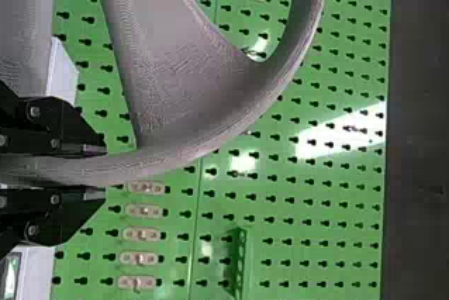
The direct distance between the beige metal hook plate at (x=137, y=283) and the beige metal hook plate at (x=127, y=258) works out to 56 mm.
